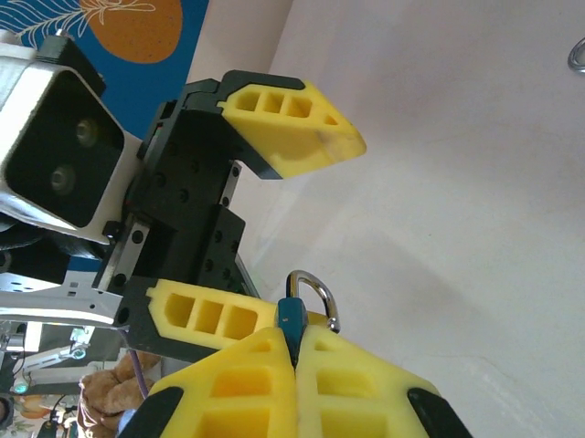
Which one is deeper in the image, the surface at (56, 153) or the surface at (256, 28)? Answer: the surface at (256, 28)
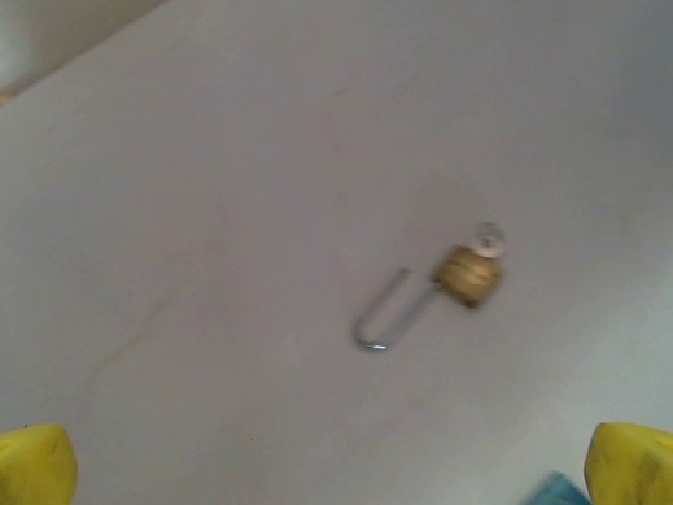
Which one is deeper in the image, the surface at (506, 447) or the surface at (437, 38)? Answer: the surface at (437, 38)
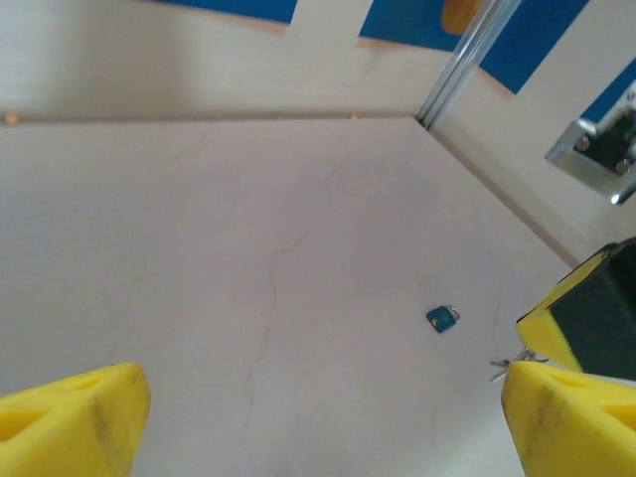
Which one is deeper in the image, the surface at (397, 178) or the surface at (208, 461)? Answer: the surface at (397, 178)
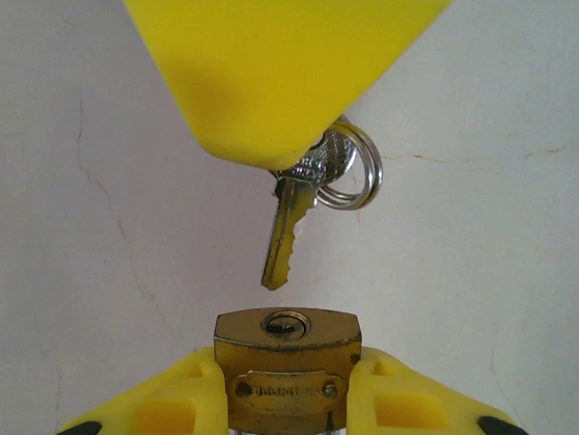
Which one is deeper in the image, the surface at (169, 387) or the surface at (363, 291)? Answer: the surface at (363, 291)
